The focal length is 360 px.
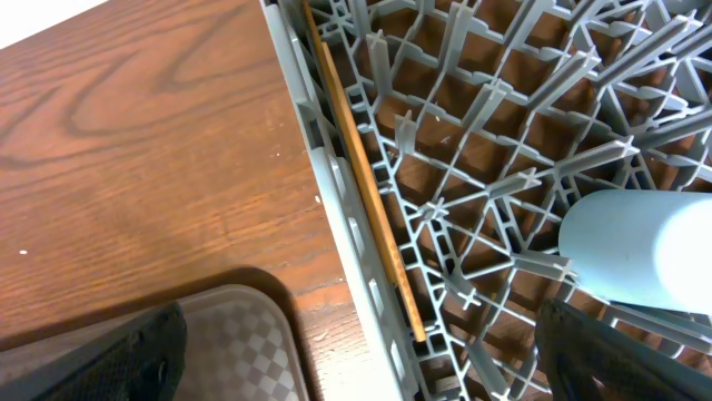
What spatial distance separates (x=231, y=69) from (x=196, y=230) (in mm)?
149

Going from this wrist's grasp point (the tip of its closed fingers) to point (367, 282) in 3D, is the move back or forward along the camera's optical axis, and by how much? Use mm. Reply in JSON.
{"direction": "forward", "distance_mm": 108}

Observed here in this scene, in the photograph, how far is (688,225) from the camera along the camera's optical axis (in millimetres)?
168

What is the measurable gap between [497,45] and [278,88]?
18.8 centimetres

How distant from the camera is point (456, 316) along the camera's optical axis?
0.280 m

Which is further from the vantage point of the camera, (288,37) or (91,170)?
(91,170)

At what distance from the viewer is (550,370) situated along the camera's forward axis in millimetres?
89

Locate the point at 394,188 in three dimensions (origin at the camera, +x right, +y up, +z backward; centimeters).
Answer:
(3.3, 0.8, -28.3)

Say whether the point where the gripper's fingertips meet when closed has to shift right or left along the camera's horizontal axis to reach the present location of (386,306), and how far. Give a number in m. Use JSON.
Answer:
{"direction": "right", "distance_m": 0.022}

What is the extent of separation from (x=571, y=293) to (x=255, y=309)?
0.244 meters

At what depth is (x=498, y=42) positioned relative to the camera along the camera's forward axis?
0.287 metres

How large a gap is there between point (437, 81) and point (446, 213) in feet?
0.335

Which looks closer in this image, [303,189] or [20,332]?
[303,189]

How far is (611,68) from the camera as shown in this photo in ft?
0.828

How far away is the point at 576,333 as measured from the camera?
0.256ft

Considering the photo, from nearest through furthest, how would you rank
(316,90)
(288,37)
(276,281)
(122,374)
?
(122,374) → (288,37) → (316,90) → (276,281)

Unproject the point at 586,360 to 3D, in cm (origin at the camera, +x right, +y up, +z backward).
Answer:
(5.0, -3.4, -7.6)

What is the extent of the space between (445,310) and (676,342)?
0.144 metres

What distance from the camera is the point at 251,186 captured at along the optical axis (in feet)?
1.040

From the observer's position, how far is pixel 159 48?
341 millimetres

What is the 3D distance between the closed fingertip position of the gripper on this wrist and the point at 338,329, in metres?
0.214

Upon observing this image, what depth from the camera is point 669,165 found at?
0.259 meters

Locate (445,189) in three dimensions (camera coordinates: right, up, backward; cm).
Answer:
(7.4, 0.7, -28.7)

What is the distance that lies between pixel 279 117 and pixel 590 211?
9.76 inches

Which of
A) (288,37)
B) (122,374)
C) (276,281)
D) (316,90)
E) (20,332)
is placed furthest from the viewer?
(20,332)

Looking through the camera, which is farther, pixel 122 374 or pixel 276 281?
pixel 276 281

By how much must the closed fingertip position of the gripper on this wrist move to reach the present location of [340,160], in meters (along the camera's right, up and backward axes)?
(-0.008, 0.060, -0.149)
